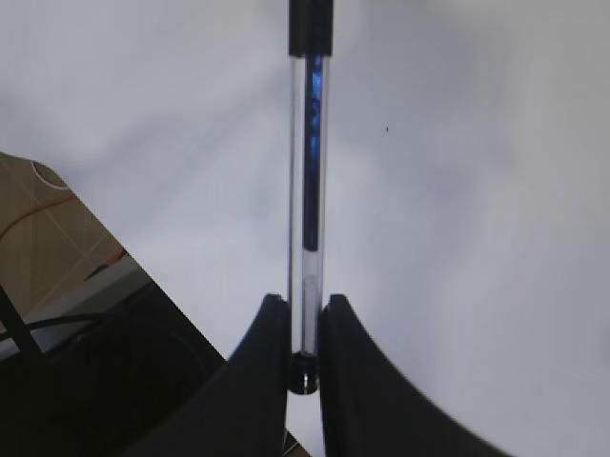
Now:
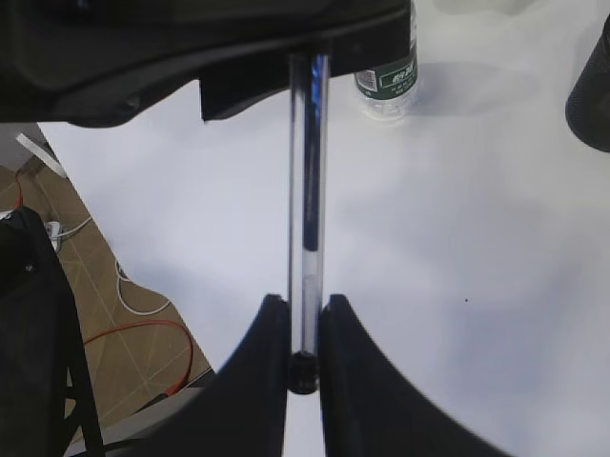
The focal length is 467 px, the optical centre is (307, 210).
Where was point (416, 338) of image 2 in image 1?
[336, 179]
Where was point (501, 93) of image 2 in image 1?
out of view
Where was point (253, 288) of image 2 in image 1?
[147, 145]
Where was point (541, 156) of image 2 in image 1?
out of view
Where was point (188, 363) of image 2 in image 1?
hidden
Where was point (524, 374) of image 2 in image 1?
[447, 202]
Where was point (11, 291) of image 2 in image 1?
out of view
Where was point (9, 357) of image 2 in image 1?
out of view
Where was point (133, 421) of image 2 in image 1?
[71, 295]
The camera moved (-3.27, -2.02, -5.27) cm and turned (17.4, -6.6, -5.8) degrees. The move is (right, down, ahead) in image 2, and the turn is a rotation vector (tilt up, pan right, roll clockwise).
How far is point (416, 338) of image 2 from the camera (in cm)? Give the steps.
Same point in image 1: (336, 179)
Lens distortion: small
Corrected for the turn = (336, 179) rotated by (-17.4, 6.6, 5.8) degrees = (388, 330)
Disparity in x = 388 − 416 = -28 px
Pixels from centre = 388 − 307 = 81 px
Depth = (focal length × move right − pixels from centre × move ahead) ÷ disparity = (467 × (-3.27) − 81 × (-5.27)) ÷ (-28) = (-1527.09 − (-426.87)) ÷ (-28) = -1100.22 ÷ (-28) = 39.3 cm
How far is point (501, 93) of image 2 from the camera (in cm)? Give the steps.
Same point in image 1: out of view, so can't triangulate
Estimated depth ≈ 45.4 cm
